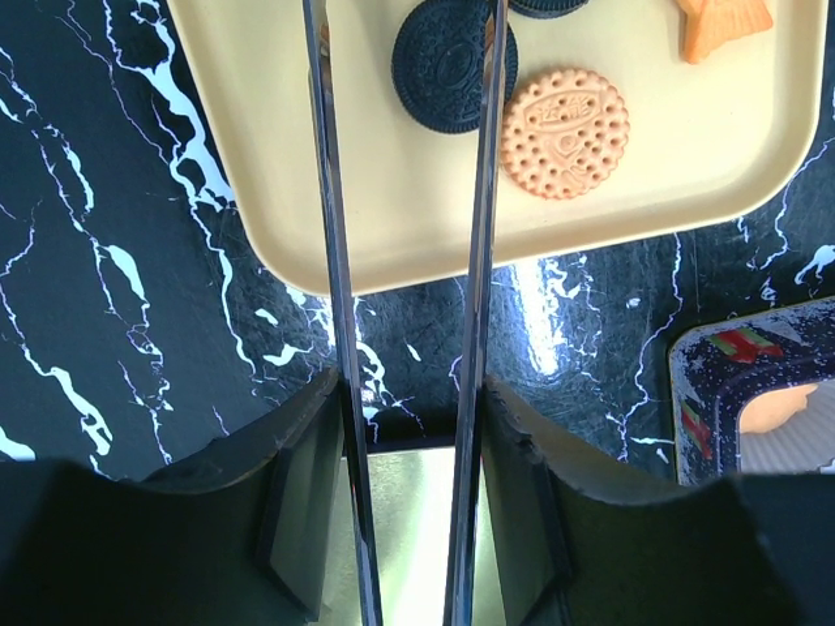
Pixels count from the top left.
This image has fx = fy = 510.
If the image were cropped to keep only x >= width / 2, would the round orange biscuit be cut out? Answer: no
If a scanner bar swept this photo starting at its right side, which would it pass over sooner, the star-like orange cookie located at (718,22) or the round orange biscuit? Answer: the star-like orange cookie
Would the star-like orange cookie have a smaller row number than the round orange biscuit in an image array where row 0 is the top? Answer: yes
